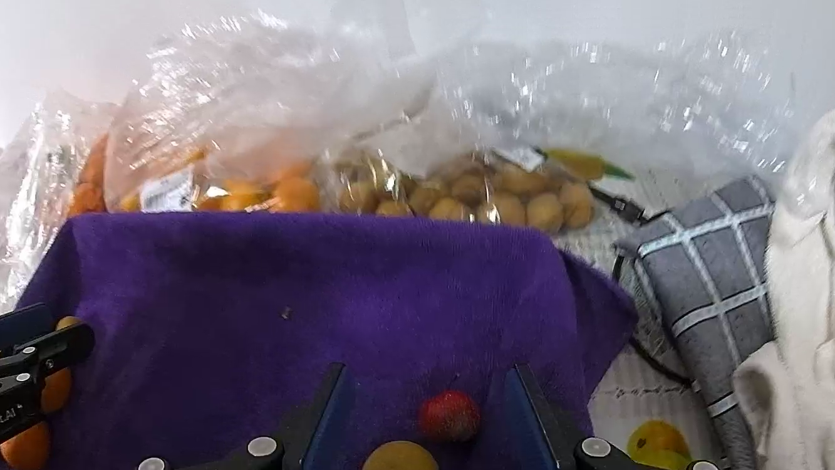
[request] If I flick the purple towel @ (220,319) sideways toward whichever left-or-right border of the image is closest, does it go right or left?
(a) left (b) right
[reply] a
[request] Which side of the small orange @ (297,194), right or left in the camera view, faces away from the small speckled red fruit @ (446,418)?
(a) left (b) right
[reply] a
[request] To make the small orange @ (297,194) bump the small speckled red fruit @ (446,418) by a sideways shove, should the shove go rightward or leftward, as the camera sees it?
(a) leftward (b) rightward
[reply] b
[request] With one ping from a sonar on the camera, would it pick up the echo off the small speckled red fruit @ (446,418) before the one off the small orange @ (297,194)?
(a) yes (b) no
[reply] a
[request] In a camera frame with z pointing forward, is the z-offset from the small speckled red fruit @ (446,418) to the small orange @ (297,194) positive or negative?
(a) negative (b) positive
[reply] b
